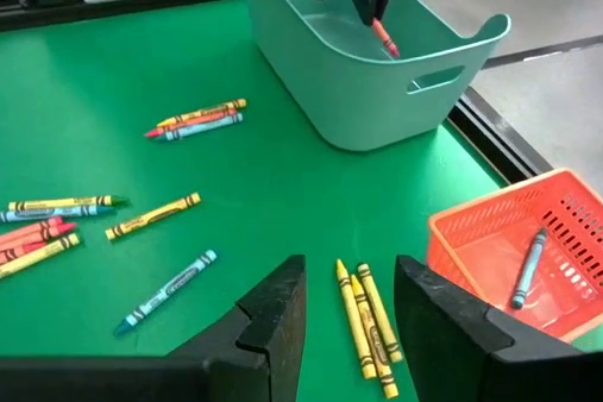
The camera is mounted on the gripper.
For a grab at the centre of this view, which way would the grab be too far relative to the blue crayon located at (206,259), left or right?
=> right
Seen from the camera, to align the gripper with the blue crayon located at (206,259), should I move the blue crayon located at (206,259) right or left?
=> right
